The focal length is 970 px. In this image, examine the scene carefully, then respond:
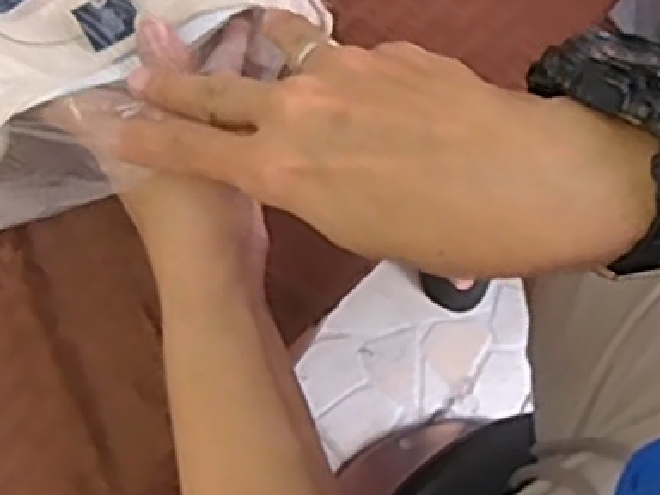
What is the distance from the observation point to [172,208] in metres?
0.379

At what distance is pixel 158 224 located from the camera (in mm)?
380

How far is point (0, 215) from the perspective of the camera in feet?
1.324

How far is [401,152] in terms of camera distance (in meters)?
0.296

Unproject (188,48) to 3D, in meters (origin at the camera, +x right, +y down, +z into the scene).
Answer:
(-0.062, -0.086, 0.412)

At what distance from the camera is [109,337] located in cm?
47.1

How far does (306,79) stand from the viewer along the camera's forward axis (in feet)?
1.016

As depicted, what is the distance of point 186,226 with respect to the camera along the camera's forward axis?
380 millimetres

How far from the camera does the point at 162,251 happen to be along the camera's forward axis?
1.253ft

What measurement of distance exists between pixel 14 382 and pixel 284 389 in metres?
0.155

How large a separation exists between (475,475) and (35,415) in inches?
11.44

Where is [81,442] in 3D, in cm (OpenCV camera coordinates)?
(-11.7, 9.1, 45.8)

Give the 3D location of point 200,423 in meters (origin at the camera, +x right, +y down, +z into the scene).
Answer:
(-0.049, 0.065, 0.369)

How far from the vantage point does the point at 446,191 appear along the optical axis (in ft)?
0.956

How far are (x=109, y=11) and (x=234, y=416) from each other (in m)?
0.185
